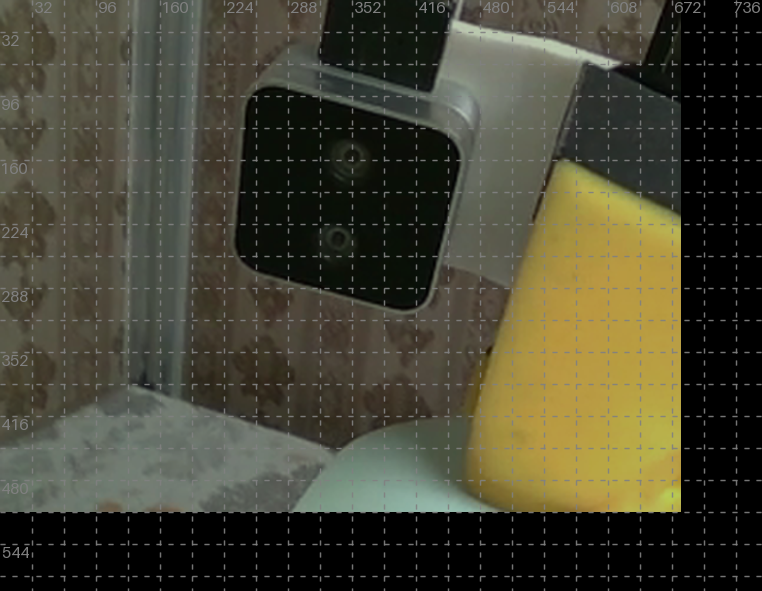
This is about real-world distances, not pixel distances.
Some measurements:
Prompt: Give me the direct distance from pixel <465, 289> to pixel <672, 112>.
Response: 26.7 inches

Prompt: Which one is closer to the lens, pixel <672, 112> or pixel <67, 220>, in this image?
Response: pixel <672, 112>

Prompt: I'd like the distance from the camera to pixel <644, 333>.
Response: 3.3 inches

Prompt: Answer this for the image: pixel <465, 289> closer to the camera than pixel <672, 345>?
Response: no

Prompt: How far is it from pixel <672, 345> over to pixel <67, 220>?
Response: 30.9 inches

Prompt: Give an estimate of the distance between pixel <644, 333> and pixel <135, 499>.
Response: 25.6 inches

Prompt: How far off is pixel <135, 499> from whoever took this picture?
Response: 27.0 inches

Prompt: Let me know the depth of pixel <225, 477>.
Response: 28.7 inches

